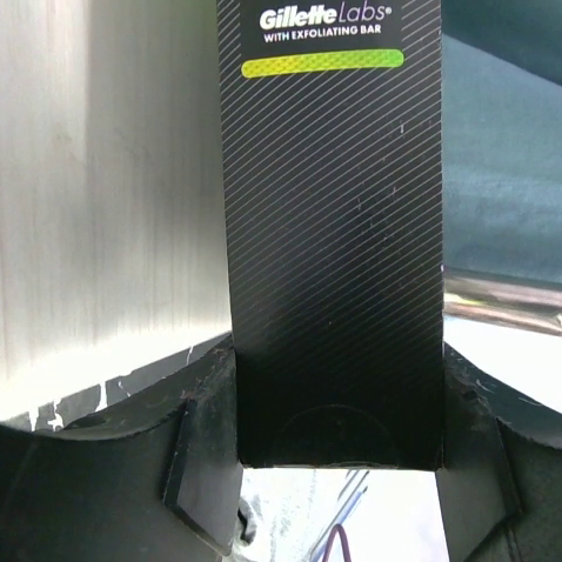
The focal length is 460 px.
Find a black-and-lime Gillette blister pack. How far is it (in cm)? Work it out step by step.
Position in the image: (332, 80)
Edge pixels: (227, 234), (441, 232)
Size in the image = sqrt((441 - 227)^2 + (234 - 232)^2) = 214 px
Physical size ≈ 5.1 cm
Depth = focal length * physical size / size in the image = 460 * 5.1 / 214 = 11.0 cm
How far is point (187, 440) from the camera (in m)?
0.080
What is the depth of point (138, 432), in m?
0.065
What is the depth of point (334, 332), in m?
0.110
